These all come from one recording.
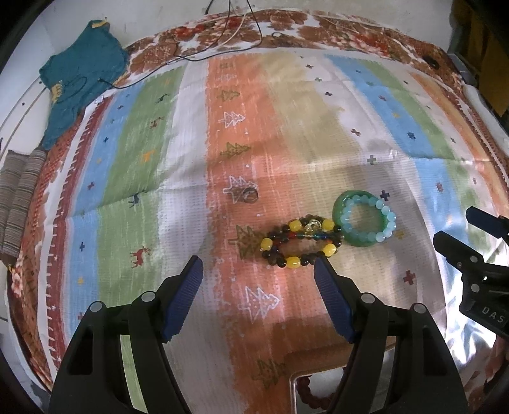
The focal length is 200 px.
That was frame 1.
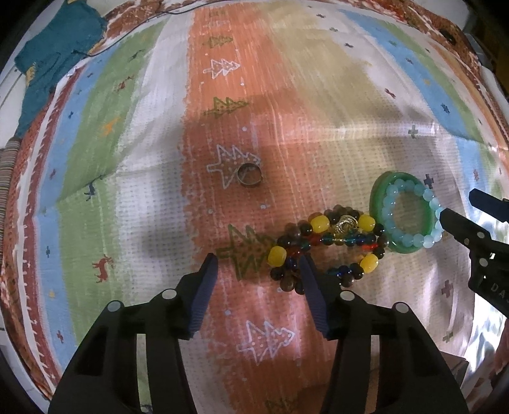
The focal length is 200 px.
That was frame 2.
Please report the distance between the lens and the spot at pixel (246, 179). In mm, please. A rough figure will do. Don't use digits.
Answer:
One hundred forty-eight millimetres
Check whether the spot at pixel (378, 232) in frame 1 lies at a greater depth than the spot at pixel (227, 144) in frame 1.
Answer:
Nope
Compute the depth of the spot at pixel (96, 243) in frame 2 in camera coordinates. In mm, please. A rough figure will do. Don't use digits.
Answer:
One hundred thirty-four millimetres
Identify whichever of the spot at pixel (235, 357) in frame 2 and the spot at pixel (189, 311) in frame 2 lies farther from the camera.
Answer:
The spot at pixel (235, 357) in frame 2
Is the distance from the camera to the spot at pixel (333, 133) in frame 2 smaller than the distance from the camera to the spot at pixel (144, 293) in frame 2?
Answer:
Nope
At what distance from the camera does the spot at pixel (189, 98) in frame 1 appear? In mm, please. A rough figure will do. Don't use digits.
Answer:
Three hundred eighteen millimetres
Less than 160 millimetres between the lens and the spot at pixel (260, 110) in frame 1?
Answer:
Nope
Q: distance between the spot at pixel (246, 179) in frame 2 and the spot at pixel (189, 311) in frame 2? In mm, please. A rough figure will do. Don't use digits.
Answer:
One hundred three millimetres
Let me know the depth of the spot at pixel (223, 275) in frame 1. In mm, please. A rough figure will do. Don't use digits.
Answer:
One hundred ninety-three millimetres
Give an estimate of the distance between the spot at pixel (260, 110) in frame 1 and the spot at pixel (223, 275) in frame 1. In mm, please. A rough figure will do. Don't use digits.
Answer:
Two hundred fifty-six millimetres
